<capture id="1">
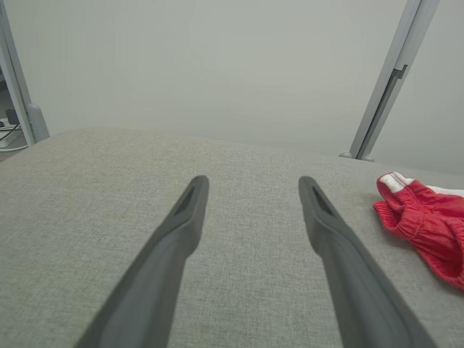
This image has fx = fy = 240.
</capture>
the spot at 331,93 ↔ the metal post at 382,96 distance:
0.14m
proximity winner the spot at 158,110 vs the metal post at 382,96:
the metal post at 382,96
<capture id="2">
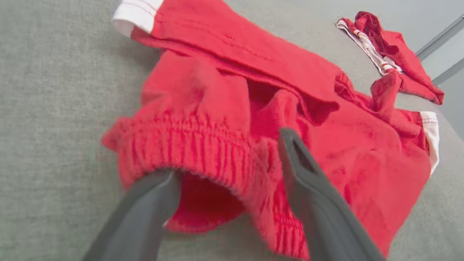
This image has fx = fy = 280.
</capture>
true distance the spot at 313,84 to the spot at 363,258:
0.15m
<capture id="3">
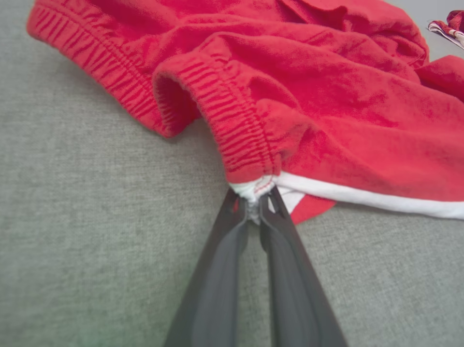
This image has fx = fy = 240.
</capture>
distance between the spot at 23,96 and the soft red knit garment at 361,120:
0.19m
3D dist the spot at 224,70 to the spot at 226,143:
0.03m
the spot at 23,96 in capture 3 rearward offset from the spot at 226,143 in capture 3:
0.04m
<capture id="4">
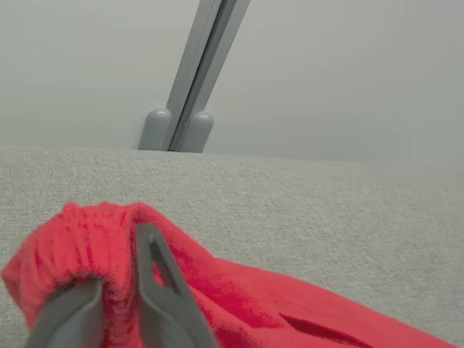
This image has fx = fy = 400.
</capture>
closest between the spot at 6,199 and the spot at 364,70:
the spot at 6,199
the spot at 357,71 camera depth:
0.70m
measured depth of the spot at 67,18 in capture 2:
0.18m
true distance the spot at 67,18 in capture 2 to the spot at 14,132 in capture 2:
0.09m
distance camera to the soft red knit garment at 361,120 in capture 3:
0.14m
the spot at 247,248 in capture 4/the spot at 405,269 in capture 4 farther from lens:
the spot at 405,269 in capture 4
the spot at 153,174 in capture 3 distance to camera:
0.11m
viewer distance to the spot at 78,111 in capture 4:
0.56m
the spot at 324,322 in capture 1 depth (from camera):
0.16m
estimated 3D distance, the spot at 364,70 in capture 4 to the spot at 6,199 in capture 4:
0.61m
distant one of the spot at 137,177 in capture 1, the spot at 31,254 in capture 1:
the spot at 137,177 in capture 1
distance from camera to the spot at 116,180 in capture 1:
0.29m
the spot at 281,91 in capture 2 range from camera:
0.17m
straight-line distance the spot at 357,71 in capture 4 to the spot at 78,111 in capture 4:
0.43m
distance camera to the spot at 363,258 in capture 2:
0.06m
